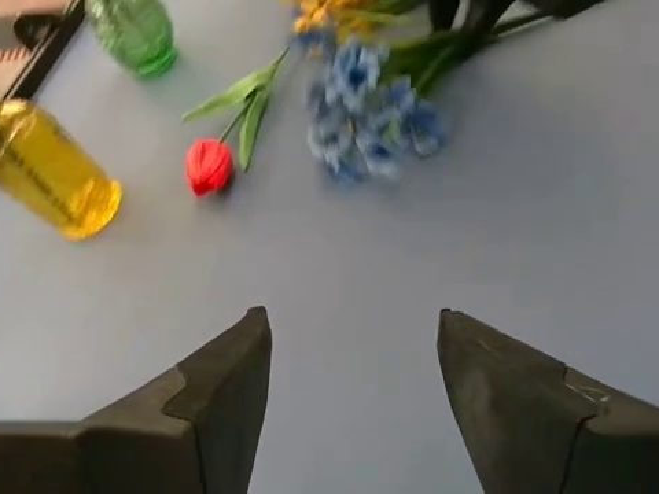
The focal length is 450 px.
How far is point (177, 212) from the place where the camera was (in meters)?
0.350

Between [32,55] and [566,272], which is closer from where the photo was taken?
[566,272]

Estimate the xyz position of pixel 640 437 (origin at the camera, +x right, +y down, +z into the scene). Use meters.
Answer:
(0.034, 0.021, 0.050)

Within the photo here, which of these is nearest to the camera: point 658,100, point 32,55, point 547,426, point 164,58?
point 547,426

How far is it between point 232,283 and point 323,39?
22.2cm

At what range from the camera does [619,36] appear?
0.329 meters

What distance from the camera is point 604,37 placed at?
332 millimetres

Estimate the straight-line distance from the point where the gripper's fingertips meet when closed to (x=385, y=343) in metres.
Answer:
0.149

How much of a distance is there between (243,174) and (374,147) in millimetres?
107

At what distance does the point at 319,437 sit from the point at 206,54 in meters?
0.395

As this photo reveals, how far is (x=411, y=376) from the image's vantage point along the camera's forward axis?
240 mm

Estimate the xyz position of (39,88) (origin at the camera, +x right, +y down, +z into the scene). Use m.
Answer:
(-0.345, -0.188, 0.514)

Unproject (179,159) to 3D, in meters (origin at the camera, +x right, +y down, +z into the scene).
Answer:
(-0.131, -0.076, 0.382)

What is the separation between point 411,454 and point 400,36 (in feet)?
1.090

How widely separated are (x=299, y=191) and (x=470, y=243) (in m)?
0.127

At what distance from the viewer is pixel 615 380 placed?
21.6 centimetres

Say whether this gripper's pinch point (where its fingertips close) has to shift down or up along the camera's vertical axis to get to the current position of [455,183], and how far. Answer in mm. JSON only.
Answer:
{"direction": "up", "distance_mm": 62}

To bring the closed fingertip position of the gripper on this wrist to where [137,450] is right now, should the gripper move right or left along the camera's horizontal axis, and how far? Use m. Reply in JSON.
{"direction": "left", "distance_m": 0.025}

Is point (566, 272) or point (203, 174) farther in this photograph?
point (203, 174)

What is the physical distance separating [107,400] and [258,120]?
243 millimetres

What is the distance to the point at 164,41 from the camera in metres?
0.442

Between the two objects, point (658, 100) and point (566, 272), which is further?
point (658, 100)

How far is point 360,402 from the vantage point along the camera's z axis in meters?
0.238

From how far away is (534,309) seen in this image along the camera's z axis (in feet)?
0.796

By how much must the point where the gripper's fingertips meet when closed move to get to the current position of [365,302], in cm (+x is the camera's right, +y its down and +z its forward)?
(1.5, 1.3, 15.9)

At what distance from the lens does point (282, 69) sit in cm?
41.0

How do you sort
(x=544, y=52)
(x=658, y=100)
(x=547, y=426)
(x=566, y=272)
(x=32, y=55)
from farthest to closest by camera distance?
(x=32, y=55)
(x=544, y=52)
(x=658, y=100)
(x=566, y=272)
(x=547, y=426)
